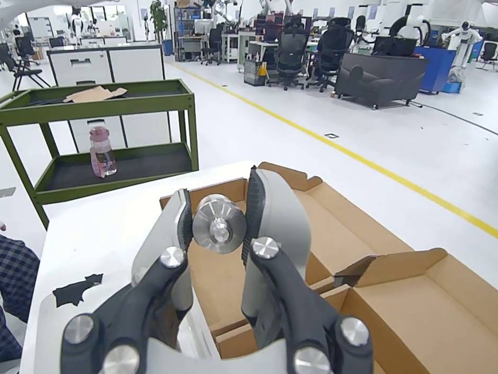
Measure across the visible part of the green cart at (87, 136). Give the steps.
Physical size: about 66.8 cm
Opposite edges: (14, 165), (193, 96)
Size in the image = sqrt((193 - 14)^2 + (165 - 96)^2) = 192 px
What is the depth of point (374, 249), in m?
0.525
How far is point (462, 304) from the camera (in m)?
0.393
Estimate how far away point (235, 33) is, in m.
5.237
